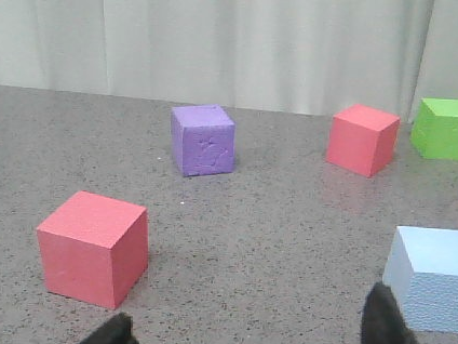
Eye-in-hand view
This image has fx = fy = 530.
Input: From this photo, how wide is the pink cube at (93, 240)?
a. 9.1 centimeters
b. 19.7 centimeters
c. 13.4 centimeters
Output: a
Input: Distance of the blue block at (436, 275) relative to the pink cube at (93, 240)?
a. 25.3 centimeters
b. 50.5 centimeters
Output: a
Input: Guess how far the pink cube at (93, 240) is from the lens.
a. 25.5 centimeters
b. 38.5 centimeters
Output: b
